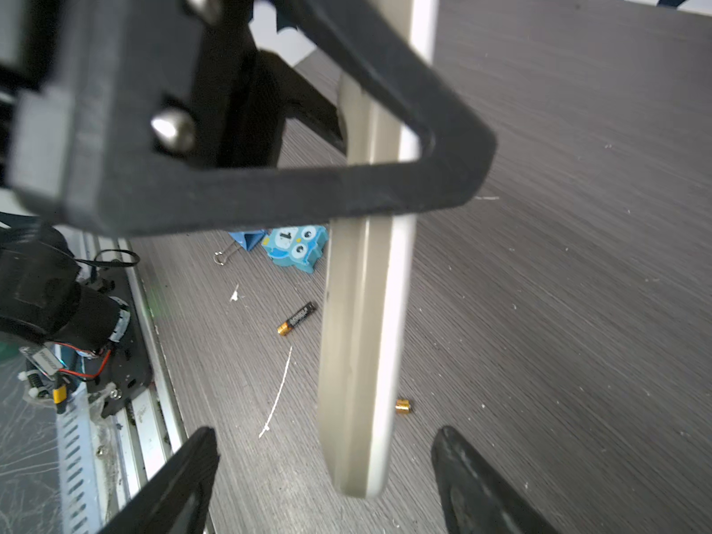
The blue owl toy near (295, 247) has a depth from the camera of 33.0 cm.
Centering the tool tip on the blue owl toy near (295, 247) calls for a sideways translation of 3.1 cm left.
